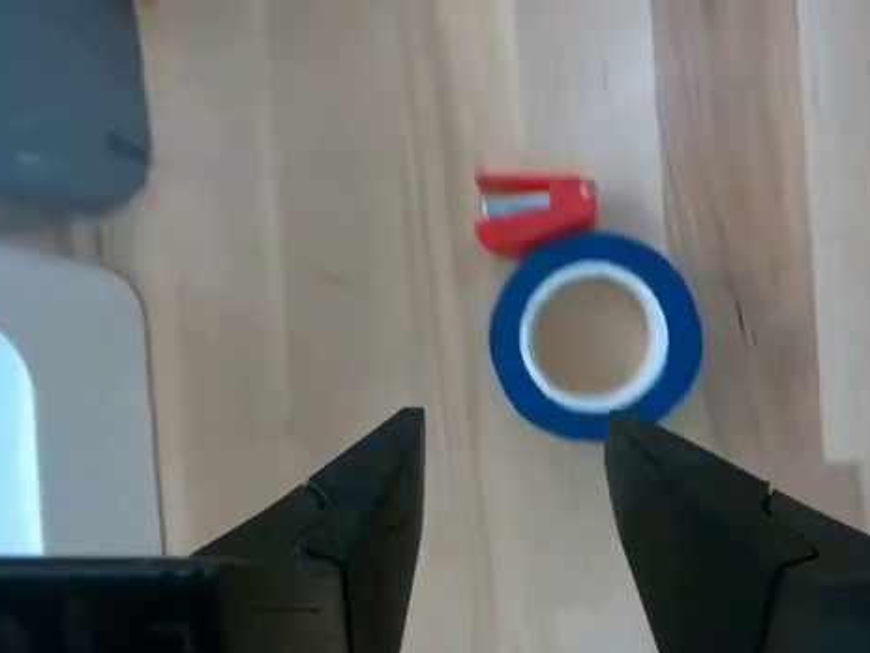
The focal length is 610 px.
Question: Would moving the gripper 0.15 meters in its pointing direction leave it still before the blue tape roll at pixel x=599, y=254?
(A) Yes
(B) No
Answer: (B) No

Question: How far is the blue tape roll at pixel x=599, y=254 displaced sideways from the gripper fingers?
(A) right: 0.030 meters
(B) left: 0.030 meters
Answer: (A) right: 0.030 meters

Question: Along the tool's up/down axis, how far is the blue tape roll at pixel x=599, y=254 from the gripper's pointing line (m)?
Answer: Up: 0.018 meters

